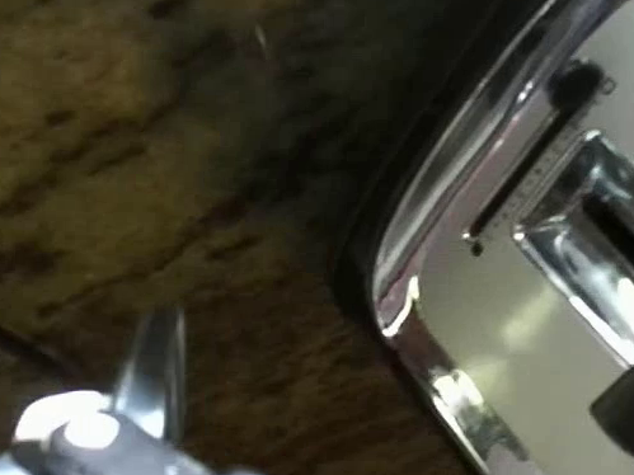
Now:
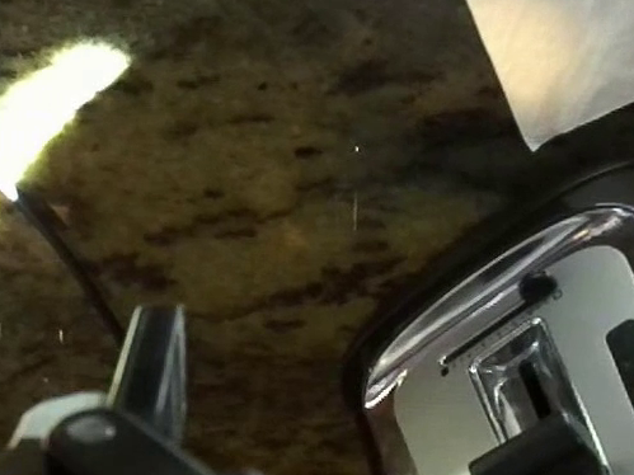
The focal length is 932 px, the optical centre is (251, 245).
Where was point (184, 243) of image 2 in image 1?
[52, 197]
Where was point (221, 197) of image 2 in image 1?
[73, 118]
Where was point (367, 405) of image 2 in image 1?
[382, 327]
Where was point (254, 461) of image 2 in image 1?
[257, 423]
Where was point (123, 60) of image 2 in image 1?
out of view
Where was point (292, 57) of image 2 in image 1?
out of view
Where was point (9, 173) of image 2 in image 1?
out of view
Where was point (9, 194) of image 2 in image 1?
out of view
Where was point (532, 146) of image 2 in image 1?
out of view
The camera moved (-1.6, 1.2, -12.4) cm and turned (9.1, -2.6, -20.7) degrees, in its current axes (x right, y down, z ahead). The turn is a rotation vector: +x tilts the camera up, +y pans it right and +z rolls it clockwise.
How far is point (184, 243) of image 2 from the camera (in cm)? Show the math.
Match in image 1: (52, 197)
Lens distortion: small
With the camera's turn undone = (52, 197) rotated by (-9.1, 2.6, 20.7) degrees = (98, 283)
Parallax in x = 98 - 184 = -86 px
Pixels from centre = 98 - 251 = -153 px
Depth = (focal length * move right - pixels from centre * move ahead) / parallax = (932 * (-1.6) - (-153) * (-12.4)) / (-86) = (-1491.2 - 1897.2) / (-86) = -3388.4 / (-86) = 39.4 cm
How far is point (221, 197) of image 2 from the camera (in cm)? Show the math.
Match in image 1: (73, 118)
Lens distortion: small
With the camera's turn undone = (73, 118) rotated by (-9.1, 2.6, 20.7) degrees = (147, 218)
Parallax in x = 147 - 221 = -74 px
Pixels from centre = 147 - 251 = -104 px
Depth = (focal length * move right - pixels from centre * move ahead) / parallax = (932 * (-1.6) - (-104) * (-12.4)) / (-74) = (-1491.2 - 1289.6) / (-74) = -2780.8 / (-74) = 37.6 cm
